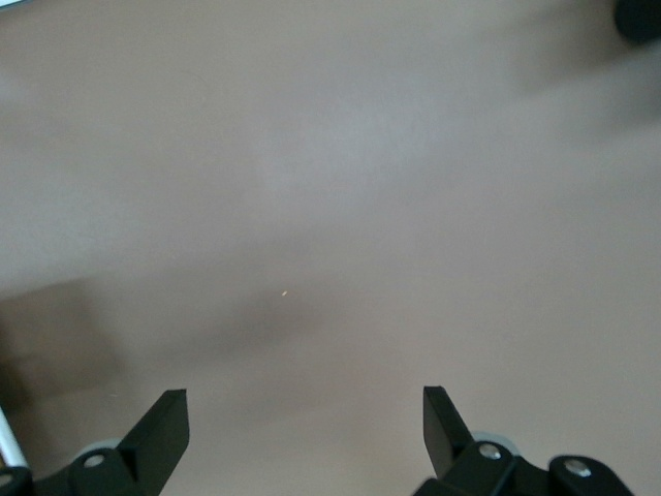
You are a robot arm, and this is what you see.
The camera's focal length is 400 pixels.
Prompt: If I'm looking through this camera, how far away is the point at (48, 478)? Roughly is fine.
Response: About 11cm.

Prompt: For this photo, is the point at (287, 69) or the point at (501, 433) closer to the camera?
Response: The point at (287, 69).

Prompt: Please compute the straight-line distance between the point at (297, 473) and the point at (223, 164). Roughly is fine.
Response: About 51cm.

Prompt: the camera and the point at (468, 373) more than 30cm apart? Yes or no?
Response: Yes.

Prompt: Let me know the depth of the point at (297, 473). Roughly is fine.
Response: About 66cm.

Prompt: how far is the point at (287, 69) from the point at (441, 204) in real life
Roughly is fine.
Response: About 29cm.

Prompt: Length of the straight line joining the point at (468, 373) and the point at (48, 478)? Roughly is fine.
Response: About 62cm.

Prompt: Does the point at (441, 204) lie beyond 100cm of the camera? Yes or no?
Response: No.

